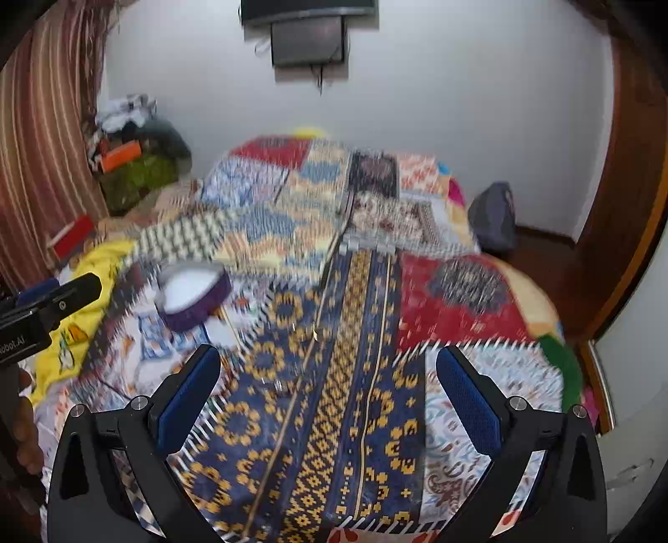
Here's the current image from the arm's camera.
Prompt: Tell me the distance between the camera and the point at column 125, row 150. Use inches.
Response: 41.5

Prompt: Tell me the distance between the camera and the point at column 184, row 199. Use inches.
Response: 38.0

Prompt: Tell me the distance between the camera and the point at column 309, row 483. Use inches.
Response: 5.8

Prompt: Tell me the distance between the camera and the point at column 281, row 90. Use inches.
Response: 46.6

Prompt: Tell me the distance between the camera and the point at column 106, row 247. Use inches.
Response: 18.0

